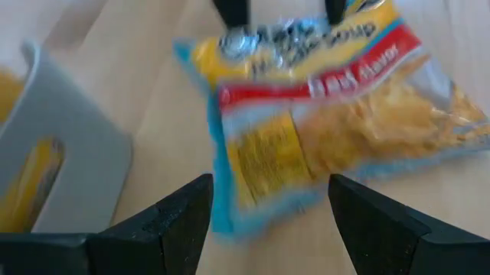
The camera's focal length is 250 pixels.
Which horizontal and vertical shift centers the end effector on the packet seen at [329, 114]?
Slide 3 cm to the right and 3 cm up.

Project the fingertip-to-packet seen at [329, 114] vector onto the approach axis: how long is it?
It's 2 cm.

